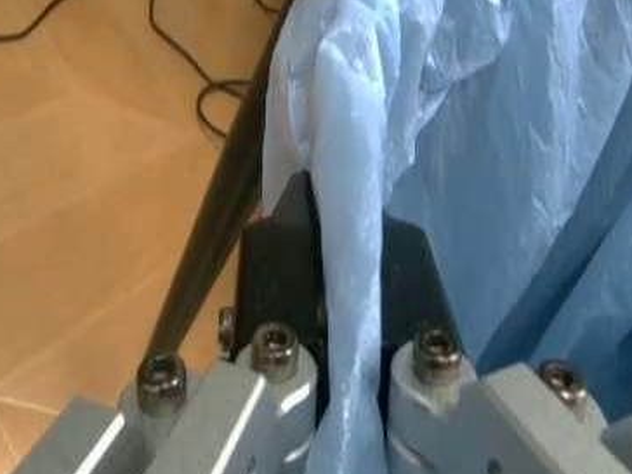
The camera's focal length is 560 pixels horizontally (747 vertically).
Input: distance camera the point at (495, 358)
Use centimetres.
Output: 17 cm
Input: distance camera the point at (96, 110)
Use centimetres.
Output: 87 cm
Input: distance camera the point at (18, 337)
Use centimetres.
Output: 68 cm
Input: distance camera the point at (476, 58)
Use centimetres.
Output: 13 cm
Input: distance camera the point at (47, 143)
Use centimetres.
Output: 81 cm
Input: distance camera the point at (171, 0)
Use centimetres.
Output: 105 cm
